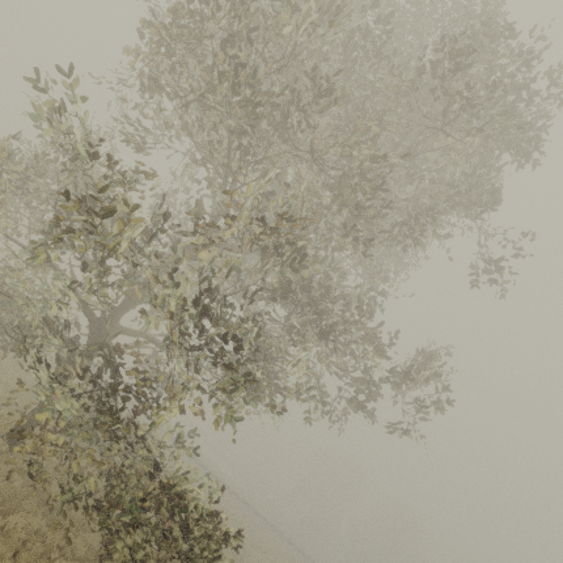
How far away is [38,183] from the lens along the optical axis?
12.1 meters

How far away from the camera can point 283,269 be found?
7.73 meters

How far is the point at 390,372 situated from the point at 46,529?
9437 millimetres

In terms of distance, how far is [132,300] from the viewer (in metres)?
12.4

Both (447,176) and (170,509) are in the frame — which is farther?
(447,176)

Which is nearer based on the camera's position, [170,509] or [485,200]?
[170,509]

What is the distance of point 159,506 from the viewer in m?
7.28

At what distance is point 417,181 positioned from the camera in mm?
10846

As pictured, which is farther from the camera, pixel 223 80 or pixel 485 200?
pixel 485 200

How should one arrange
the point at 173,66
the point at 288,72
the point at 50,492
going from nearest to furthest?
the point at 173,66
the point at 288,72
the point at 50,492

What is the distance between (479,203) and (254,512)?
34277 millimetres

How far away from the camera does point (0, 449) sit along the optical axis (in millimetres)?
9874

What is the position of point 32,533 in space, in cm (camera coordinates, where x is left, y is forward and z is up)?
(552, 825, -557)

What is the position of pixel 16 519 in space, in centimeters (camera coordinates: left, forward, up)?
(542, 764, -485)

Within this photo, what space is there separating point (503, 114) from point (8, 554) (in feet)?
40.0

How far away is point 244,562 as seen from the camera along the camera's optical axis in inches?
755

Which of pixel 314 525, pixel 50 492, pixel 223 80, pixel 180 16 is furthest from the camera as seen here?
pixel 314 525

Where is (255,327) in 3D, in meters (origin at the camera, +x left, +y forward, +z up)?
(0.50, 7.86, -0.92)

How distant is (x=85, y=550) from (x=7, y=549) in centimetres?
234
